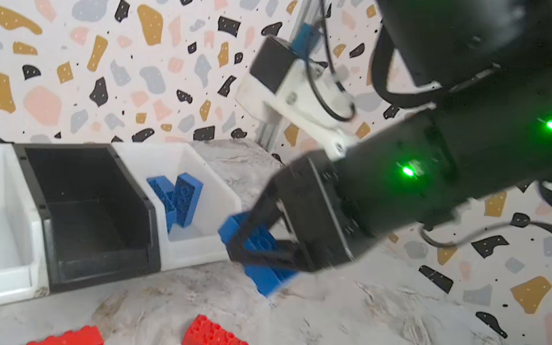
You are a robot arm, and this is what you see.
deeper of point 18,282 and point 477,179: point 18,282
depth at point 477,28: 8.1 in
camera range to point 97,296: 14.6 in
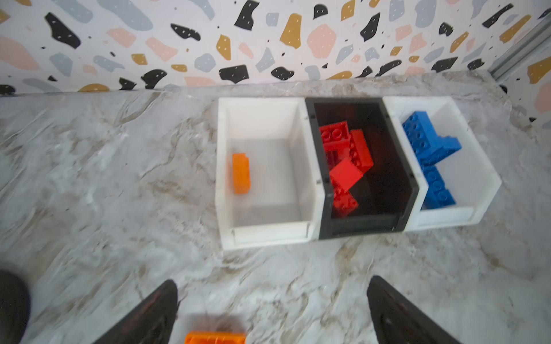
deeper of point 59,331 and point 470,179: point 470,179
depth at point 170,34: 12.2 in
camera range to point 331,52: 15.3 in
